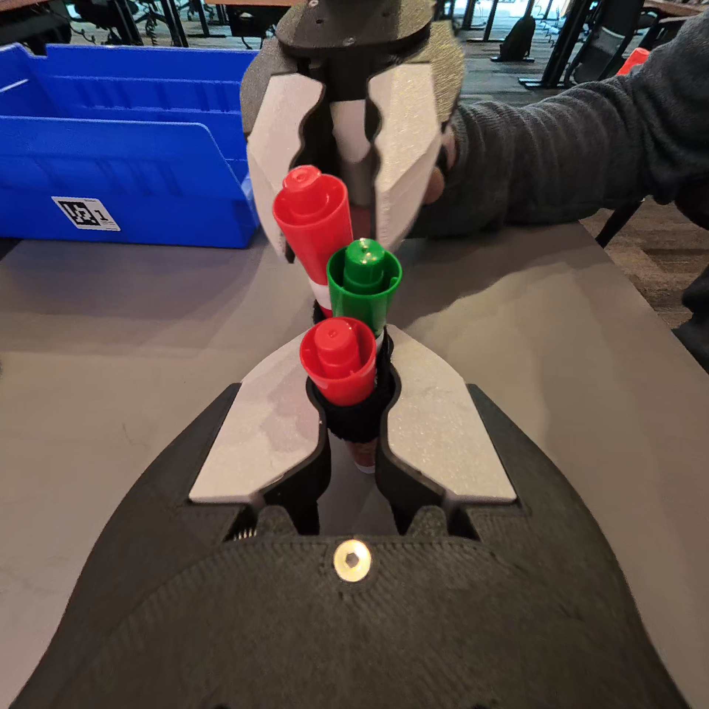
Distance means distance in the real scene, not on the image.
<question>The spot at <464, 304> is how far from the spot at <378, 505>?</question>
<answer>Straight line: 17.1 cm.</answer>
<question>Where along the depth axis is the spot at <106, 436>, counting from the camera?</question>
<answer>I'd estimate 17.9 cm.</answer>
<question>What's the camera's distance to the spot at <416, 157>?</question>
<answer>The spot at <416, 157> sits about 10.5 cm away.</answer>
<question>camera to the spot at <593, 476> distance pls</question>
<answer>I'd say 16.9 cm.</answer>
